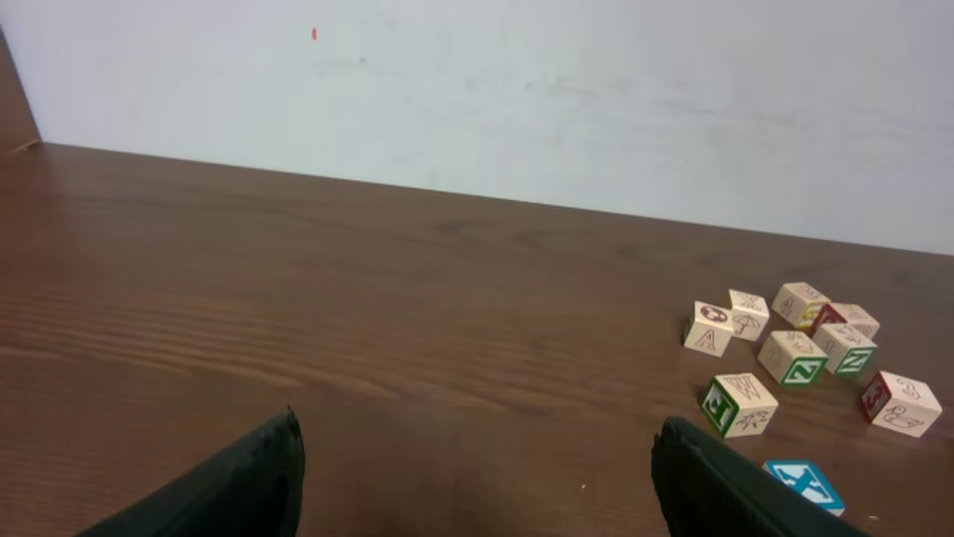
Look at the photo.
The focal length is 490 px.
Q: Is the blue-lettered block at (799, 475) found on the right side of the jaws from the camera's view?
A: yes
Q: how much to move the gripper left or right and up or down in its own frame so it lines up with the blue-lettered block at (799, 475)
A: 17.7 centimetres to the right and 14.6 centimetres down
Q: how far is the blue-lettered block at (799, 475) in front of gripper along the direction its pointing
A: 11.7 centimetres
